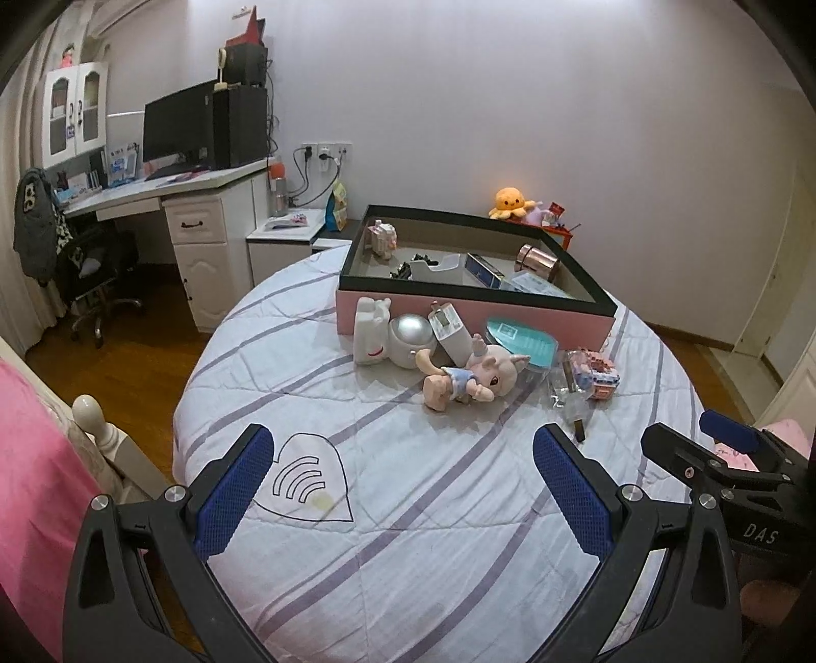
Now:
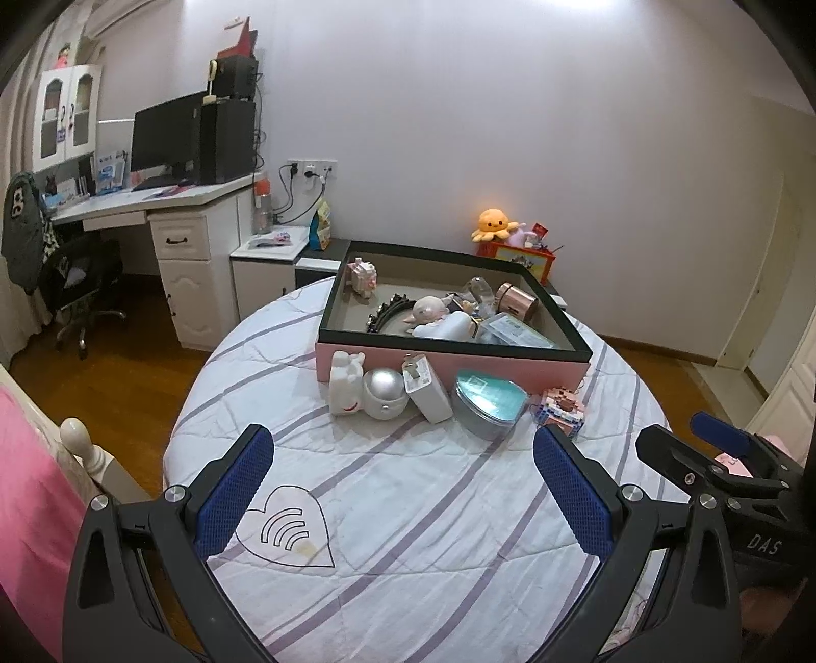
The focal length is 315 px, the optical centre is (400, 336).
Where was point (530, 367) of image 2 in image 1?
[558, 318]
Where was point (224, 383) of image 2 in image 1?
[240, 337]
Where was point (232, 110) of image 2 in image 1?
[244, 96]
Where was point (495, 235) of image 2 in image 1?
[512, 213]
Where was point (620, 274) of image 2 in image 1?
[637, 254]
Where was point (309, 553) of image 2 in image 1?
[325, 506]
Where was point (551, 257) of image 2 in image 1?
[568, 236]
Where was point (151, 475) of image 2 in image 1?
[165, 458]
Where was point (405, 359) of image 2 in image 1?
[432, 306]
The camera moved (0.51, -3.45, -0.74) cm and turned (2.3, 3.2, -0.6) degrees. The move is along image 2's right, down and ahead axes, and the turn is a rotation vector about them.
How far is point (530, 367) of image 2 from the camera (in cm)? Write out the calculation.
Same point in image 1: (558, 318)
Lens distortion: too large to triangulate
Depth by eye: about 29.1 cm
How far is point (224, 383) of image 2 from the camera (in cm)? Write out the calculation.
Same point in image 1: (240, 337)
Lens distortion: too large to triangulate
Depth by eye: about 26.2 cm
